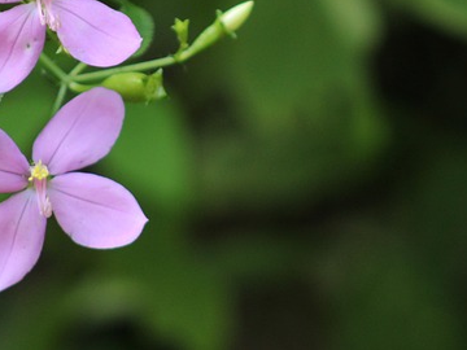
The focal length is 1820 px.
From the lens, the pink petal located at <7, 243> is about 28.2 centimeters away.
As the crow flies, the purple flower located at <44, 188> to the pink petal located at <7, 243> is 1.2 centimeters.
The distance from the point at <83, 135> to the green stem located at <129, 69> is 2.1 centimeters.
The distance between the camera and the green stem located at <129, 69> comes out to 30.6 centimeters.
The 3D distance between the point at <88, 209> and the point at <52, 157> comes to 1.0 centimeters.
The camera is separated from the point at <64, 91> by 29.9 centimeters.
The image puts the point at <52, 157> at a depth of 29.0 centimeters.
